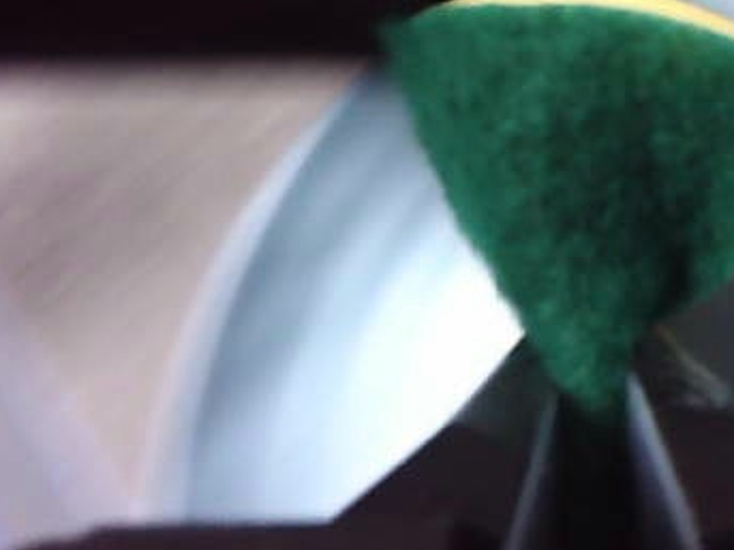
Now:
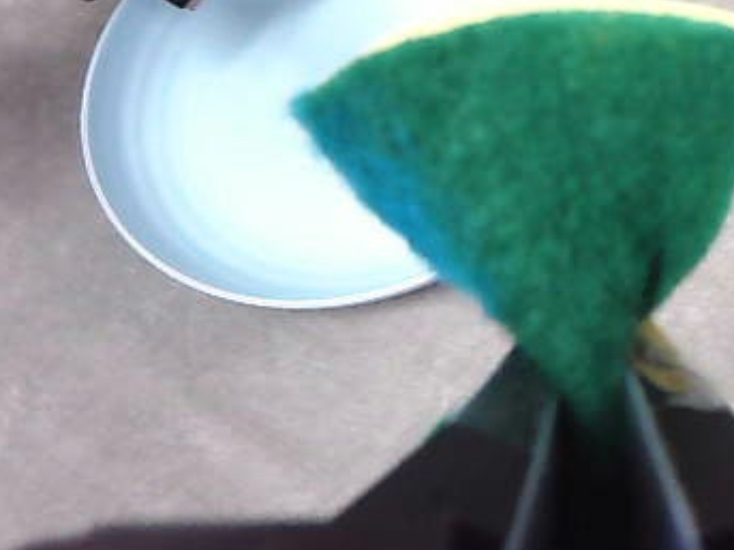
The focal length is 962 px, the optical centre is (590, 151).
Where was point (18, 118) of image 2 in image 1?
hidden
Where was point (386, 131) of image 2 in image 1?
moved
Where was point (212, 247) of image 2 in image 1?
hidden
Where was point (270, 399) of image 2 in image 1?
hidden
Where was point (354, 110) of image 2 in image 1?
moved
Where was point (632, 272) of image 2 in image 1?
moved
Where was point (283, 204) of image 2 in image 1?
hidden
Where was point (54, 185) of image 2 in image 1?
hidden
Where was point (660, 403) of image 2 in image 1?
on the gripper
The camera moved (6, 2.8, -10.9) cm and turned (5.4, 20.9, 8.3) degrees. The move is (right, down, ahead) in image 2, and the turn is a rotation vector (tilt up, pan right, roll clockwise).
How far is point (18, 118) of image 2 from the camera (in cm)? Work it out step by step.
In image 1: hidden, so can't triangulate
Depth ~ 41.6 cm
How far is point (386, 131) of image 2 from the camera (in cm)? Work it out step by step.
In image 1: it moved, so can't triangulate
Depth ~ 11.1 cm
